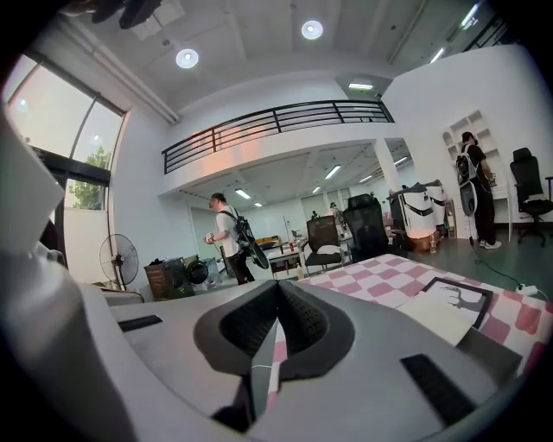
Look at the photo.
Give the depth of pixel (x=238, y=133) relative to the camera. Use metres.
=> about 2.699 metres
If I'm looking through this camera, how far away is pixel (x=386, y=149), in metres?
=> about 2.280 metres
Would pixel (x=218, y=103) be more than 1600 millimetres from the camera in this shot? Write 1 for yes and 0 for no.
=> 1
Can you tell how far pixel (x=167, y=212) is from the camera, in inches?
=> about 110.1 inches
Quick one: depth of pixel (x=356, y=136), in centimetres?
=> about 233.2 centimetres
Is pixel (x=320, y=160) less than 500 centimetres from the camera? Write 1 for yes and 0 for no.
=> 1
